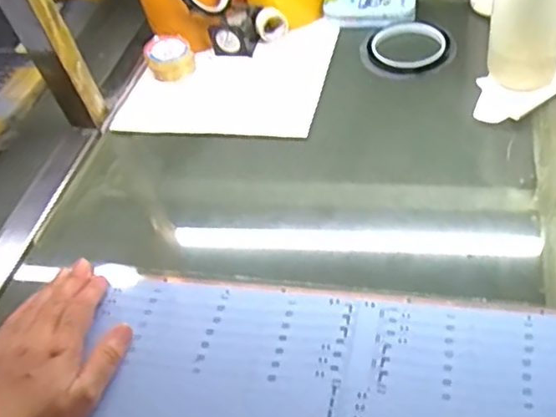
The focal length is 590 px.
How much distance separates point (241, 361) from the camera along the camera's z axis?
44.2 cm

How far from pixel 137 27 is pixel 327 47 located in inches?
9.12

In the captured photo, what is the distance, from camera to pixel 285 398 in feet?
1.355

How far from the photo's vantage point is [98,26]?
31.42 inches

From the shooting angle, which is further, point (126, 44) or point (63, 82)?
point (126, 44)

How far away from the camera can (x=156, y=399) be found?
43.7 centimetres

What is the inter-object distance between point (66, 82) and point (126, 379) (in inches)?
12.20

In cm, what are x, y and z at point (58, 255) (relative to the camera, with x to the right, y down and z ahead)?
(-20.3, 4.5, 60.5)

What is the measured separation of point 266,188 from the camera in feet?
1.818

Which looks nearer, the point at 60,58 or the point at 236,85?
the point at 60,58

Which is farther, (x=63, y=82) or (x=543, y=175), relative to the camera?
(x=63, y=82)

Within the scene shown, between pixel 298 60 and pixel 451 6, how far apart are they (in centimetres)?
20.8

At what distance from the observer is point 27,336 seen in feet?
1.522

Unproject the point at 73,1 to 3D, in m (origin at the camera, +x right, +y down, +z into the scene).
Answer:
(-0.250, -0.261, 0.811)

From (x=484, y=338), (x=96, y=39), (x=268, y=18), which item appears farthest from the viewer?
(x=96, y=39)

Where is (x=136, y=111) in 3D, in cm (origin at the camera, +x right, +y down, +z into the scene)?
(-14.8, -10.4, 68.1)

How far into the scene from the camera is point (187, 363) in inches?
17.61

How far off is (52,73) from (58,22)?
5.2cm

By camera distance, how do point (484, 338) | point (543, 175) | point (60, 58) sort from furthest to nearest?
point (60, 58) > point (543, 175) > point (484, 338)

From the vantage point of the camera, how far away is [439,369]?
1.315ft

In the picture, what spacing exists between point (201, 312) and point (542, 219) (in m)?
0.292

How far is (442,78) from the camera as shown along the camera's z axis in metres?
0.622

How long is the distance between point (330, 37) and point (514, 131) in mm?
271
